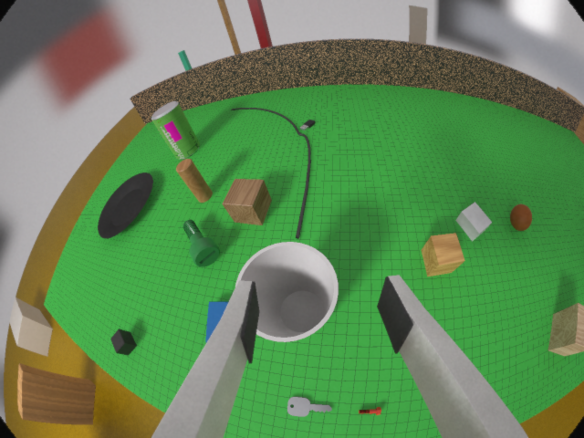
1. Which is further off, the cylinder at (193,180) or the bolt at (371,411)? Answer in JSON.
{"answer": "cylinder"}
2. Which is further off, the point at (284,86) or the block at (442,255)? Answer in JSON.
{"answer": "point at (284,86)"}
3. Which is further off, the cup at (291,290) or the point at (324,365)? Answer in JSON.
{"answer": "cup at (291,290)"}
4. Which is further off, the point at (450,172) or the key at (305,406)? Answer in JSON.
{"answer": "point at (450,172)"}
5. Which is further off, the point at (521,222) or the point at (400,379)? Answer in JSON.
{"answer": "point at (521,222)"}
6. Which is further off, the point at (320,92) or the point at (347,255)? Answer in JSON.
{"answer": "point at (320,92)"}
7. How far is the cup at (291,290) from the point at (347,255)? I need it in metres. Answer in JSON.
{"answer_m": 0.078}
